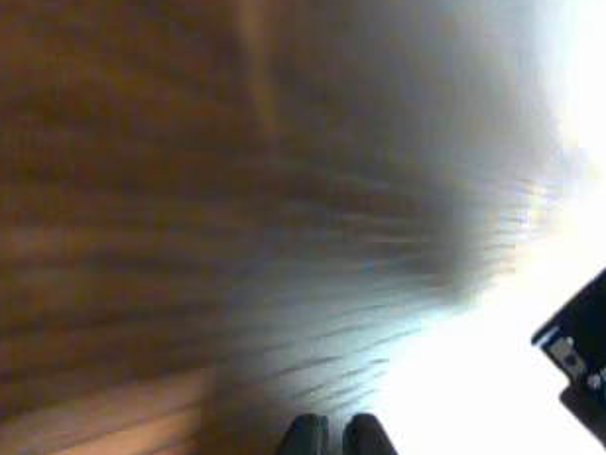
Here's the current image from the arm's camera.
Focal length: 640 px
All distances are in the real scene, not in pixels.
The direct distance between the spot at (176, 314) and the spot at (28, 227) works out to three centimetres.
Between the spot at (583, 367) and the spot at (18, 438), the distance is twenty-five centimetres.
The spot at (18, 438) has a depth from the camera of eight centimetres.
The segment joining the spot at (290, 152) and the spot at (341, 245) has a length of four centimetres.
